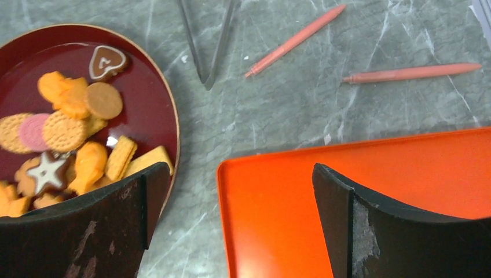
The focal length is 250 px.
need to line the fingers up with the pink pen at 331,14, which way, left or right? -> Right
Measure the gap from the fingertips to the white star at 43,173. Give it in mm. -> Around 248 millimeters
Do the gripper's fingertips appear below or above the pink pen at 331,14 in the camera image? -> Below
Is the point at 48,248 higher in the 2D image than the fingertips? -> No
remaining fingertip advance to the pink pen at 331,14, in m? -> Around 0.213 meters
